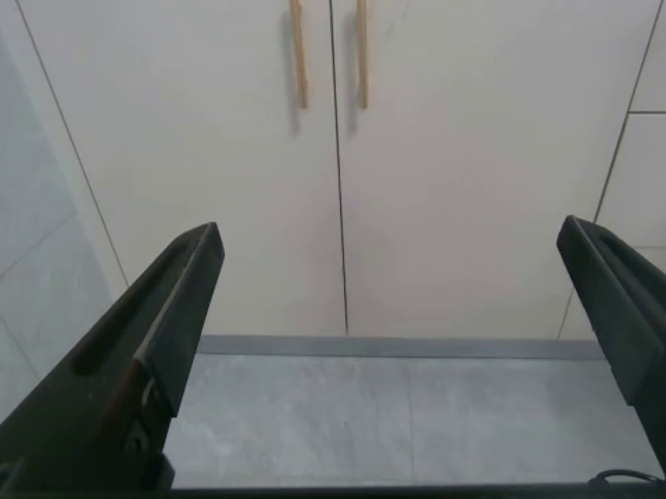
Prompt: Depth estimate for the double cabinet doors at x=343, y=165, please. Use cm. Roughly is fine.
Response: It's 69 cm away.

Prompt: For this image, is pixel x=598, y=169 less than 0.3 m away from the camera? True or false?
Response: False.

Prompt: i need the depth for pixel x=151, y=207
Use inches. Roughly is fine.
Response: Close to 30 in.

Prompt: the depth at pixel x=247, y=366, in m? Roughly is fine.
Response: Close to 1.00 m.

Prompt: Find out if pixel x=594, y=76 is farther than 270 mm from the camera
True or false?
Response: True.

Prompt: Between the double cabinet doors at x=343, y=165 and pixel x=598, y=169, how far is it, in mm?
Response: My estimate is 385 mm.

